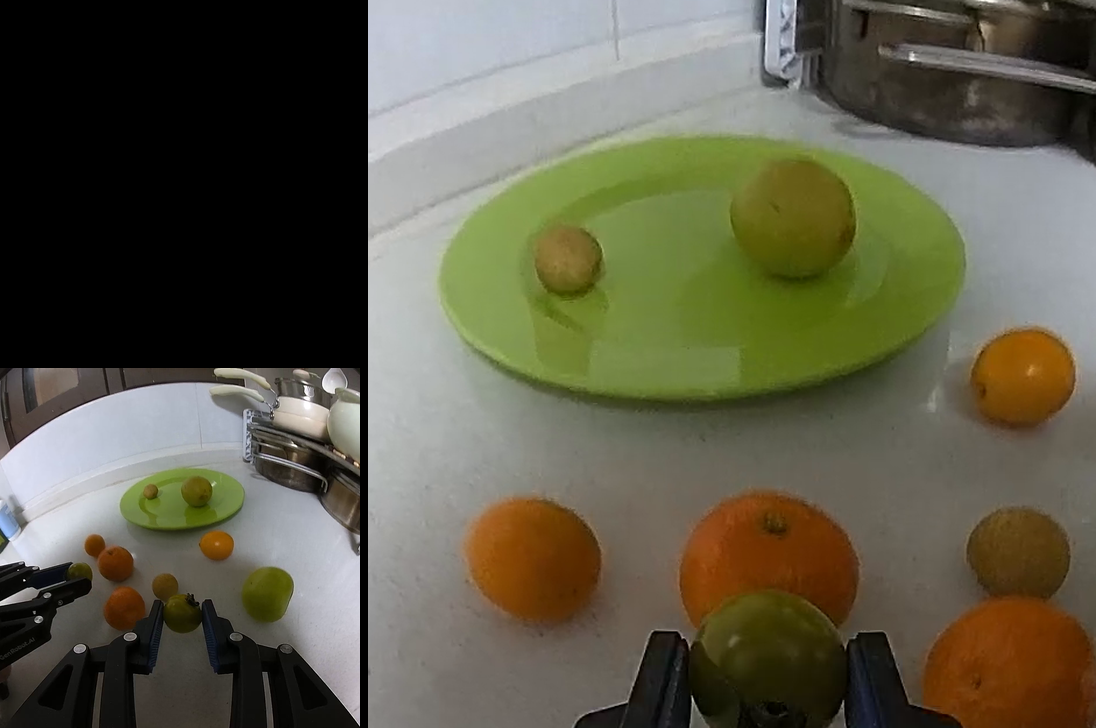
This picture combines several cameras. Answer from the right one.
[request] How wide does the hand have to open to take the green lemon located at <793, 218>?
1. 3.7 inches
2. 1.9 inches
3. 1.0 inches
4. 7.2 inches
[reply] 2. 1.9 inches
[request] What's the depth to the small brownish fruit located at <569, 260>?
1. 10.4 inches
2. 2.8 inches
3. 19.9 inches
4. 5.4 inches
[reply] 1. 10.4 inches
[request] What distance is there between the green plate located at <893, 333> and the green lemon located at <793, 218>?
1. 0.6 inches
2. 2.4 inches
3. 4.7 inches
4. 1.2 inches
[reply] 2. 2.4 inches
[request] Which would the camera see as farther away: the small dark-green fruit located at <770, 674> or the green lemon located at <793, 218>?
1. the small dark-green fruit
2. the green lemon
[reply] 2. the green lemon
